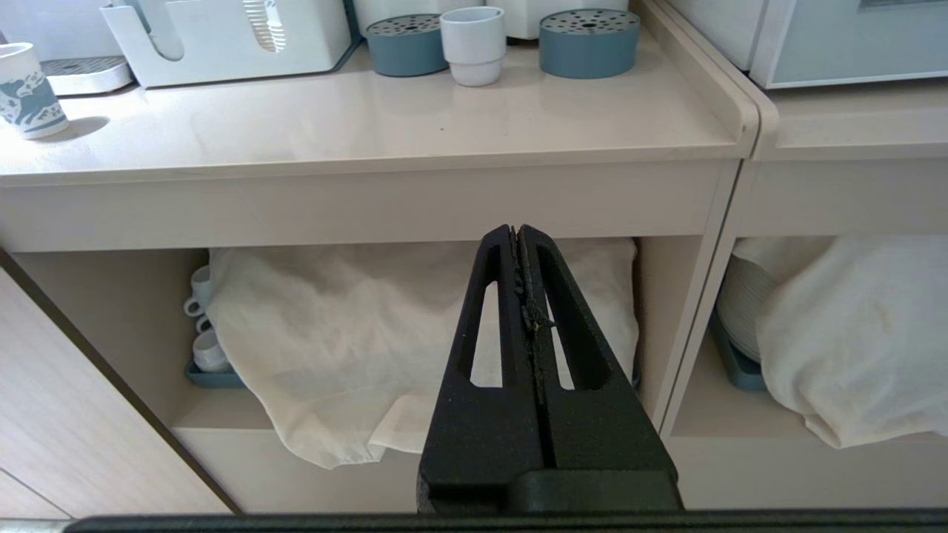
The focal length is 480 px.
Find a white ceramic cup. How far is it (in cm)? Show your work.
Location: (472, 24)
Opposite edges: (444, 49), (505, 43)
Size in pixels = sqrt((505 - 444)^2 + (49 - 43)^2) = 61 px
Real size ≈ 7.0 cm
Depth = focal length * real size / size in pixels = 480 * 7.0 / 61 = 55.1 cm
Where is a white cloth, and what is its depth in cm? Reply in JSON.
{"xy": [334, 315], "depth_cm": 76.1}
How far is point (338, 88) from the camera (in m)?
0.60
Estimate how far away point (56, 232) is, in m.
0.54
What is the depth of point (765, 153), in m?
0.42
